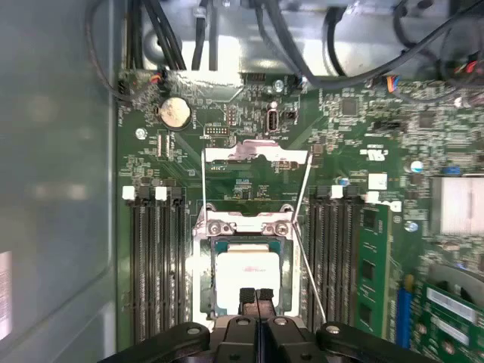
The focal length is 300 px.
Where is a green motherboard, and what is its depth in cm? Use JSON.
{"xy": [236, 140], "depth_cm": 21.0}
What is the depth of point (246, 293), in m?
0.148
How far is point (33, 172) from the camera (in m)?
0.118
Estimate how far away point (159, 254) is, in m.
0.207
